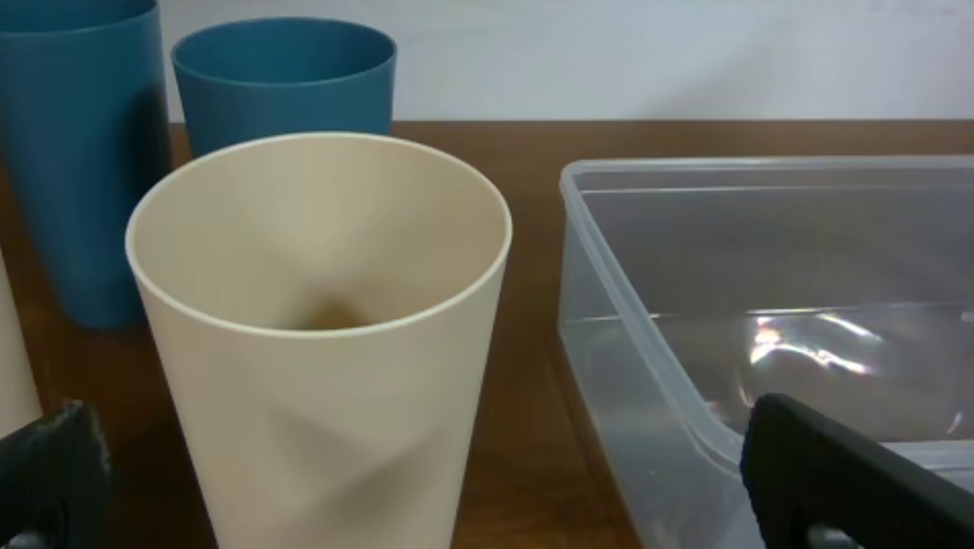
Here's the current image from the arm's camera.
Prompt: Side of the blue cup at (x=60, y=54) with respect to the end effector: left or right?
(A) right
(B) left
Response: (B) left

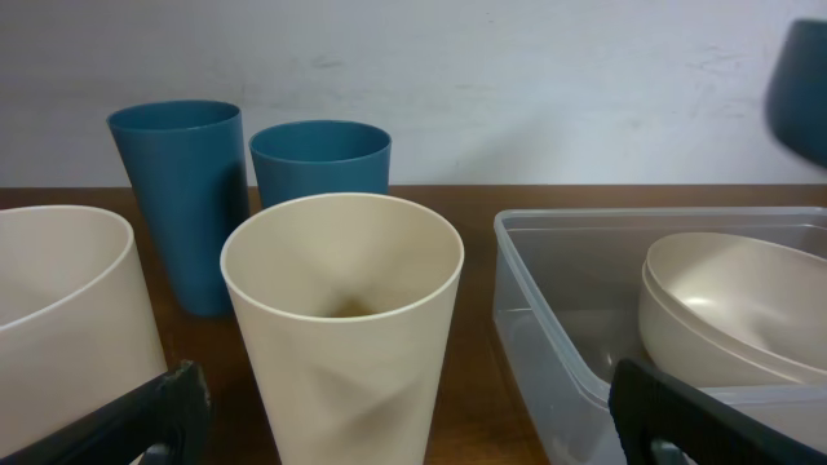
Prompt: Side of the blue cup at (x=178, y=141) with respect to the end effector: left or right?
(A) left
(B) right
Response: (A) left

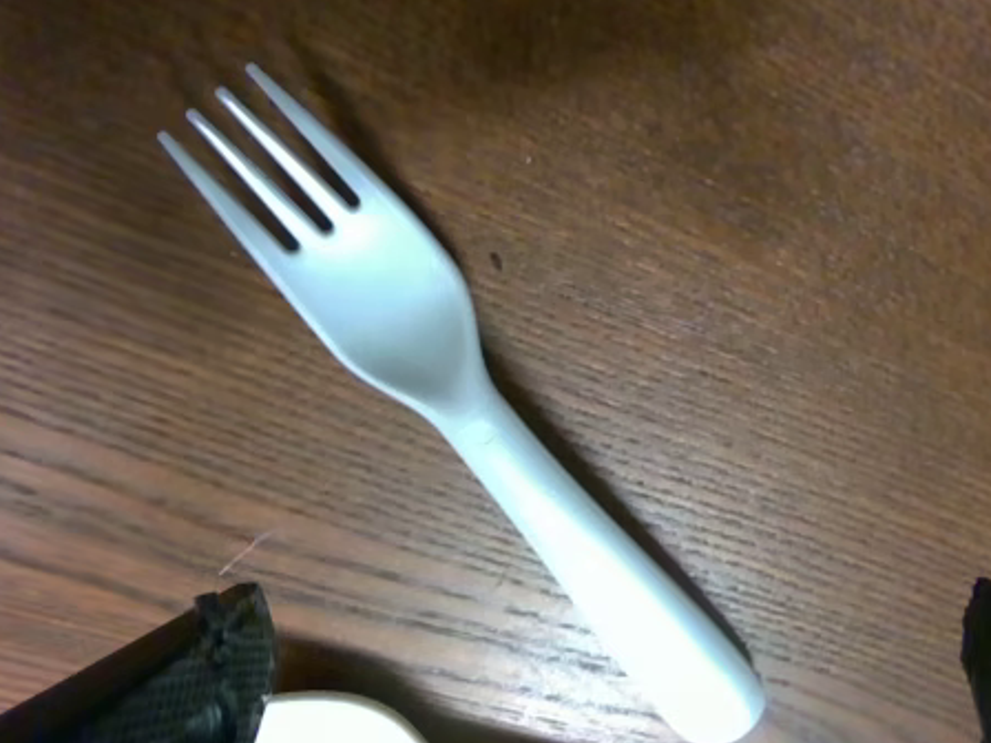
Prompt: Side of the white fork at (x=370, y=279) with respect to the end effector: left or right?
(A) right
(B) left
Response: (B) left

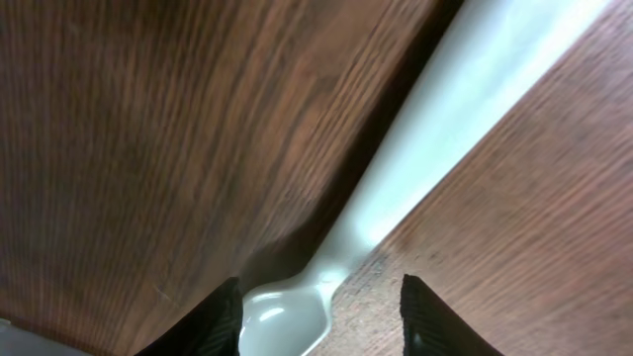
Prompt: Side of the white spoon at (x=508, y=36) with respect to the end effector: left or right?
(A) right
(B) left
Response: (A) right

